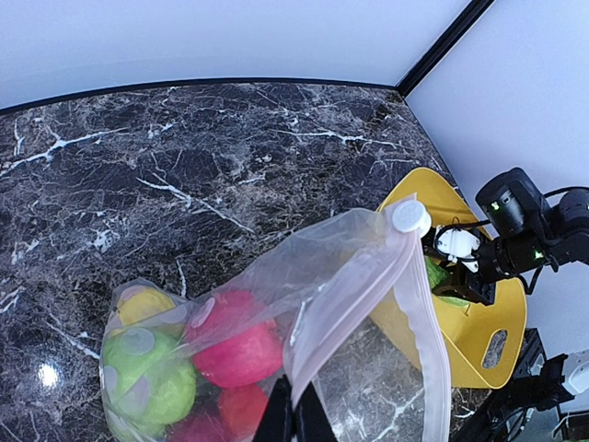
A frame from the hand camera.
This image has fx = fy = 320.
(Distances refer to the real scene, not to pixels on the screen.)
**Please determine how far apart point (158,158) and point (138,251) are.**
13.5 cm

**what depth is point (512,313) at**
41.2 cm

**Judging by depth only, is point (158,158) nearer to the viewer than point (43,311)? Return a boolean.**
false

**Compute the depth of point (112,106) in camera coordinates.**
40.6 cm

**How far is point (512,313) away from point (479,259)?**
15.5 cm

**distance point (460,370) and point (112,106)**
60.4 cm

**What's the distance from my viewpoint to point (138,251)?**
34.1 cm

